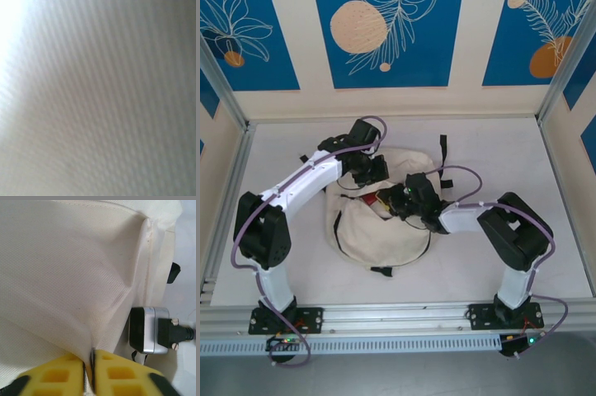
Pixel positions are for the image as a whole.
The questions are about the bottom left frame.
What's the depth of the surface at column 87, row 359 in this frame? The estimated depth of the surface at column 87, row 359 from the camera is 79 mm.
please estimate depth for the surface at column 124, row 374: From the lens, the surface at column 124, row 374 is about 72 mm away.
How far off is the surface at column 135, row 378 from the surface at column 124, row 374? The direct distance between the surface at column 124, row 374 and the surface at column 135, row 378 works out to 10 mm.
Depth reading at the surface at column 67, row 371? The image puts the surface at column 67, row 371 at a depth of 70 mm.
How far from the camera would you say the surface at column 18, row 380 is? Along the camera's viewing axis, the surface at column 18, row 380 is 59 mm out.
